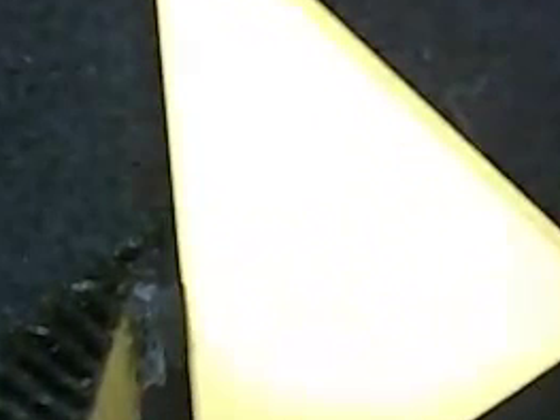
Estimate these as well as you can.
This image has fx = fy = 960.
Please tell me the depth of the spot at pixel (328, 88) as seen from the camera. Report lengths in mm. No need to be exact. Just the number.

108

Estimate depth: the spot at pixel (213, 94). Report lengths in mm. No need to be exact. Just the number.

110

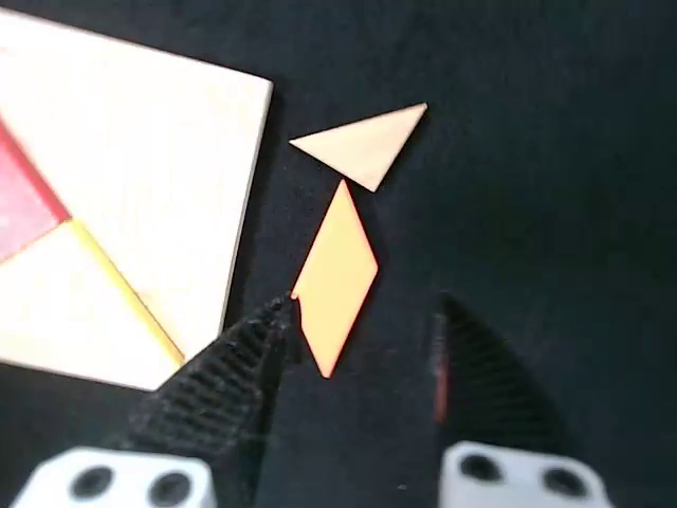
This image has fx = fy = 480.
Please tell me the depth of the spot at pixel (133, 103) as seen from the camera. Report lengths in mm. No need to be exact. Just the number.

167

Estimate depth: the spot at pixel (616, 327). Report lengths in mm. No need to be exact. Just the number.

191

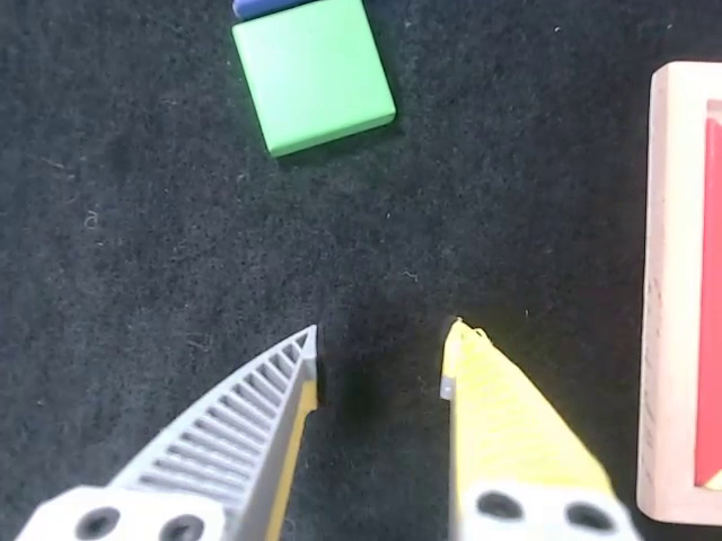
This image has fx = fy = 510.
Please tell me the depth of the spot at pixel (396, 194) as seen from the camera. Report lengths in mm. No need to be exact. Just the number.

156

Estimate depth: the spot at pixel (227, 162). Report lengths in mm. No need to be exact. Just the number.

159

